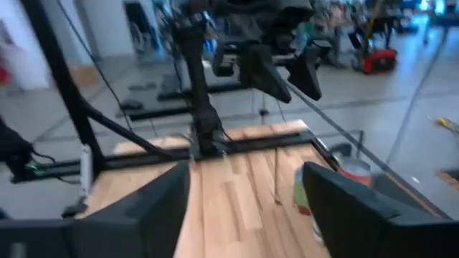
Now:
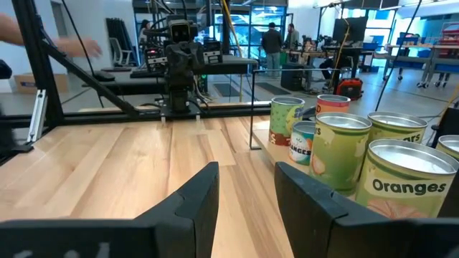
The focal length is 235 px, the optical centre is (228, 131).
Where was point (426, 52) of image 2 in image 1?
out of view
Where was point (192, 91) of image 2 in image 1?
[217, 130]
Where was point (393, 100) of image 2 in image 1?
[434, 69]
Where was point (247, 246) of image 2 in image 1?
out of view
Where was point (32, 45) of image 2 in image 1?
[73, 112]
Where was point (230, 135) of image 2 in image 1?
[256, 182]
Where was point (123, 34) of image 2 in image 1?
[141, 16]
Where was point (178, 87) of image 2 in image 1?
[204, 129]
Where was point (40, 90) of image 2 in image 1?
[84, 144]
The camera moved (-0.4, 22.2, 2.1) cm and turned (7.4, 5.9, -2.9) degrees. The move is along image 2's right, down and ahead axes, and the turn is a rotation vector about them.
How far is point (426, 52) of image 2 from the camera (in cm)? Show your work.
Match in image 1: out of view, so can't triangulate
Depth ≈ 510.1 cm
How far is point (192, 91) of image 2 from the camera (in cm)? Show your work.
Match in image 1: (217, 130)
Lens distortion: small
Corrected for the turn = (217, 130) rotated by (-7.4, -5.9, 2.9) degrees = (192, 159)
Parallax in y = 159 − 91 = 68 px
Pixels from centre = 159 − 131 = 28 px
Depth = (focal length × move down − pixels from centre × move ahead) ÷ parallax = (235 × 22.2 − 28 × 2.1) ÷ 68 = (5217 − 58.8) ÷ 68 = 5158.2 ÷ 68 = 75.9 cm
